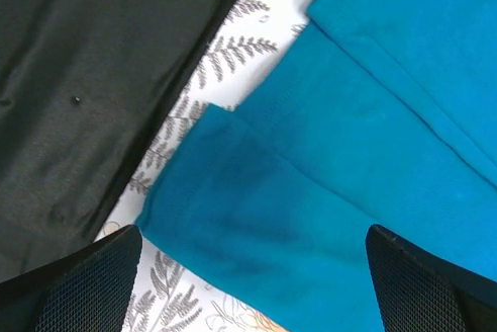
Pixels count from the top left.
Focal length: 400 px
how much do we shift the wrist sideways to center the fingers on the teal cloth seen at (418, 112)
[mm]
92 right
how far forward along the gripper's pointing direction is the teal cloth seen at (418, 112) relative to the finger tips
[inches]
3.6
